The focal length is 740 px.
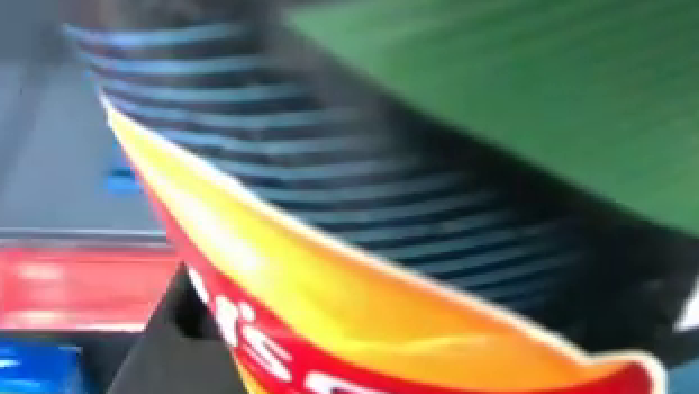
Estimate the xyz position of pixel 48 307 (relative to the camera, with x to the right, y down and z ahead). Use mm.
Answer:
(-131, 48, 337)

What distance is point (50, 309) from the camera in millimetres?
337

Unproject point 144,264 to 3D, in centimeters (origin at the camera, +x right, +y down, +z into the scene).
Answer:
(-8.5, 2.8, 32.0)

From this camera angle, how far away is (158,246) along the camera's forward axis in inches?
12.72

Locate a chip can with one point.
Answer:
(533, 118)

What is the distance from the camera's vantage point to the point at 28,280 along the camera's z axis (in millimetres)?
330

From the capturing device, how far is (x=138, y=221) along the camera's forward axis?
0.330 m

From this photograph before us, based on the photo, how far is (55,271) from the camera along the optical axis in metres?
0.327

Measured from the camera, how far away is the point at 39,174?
349 mm

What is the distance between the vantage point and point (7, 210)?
0.339m

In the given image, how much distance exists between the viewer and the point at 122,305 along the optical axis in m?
0.330
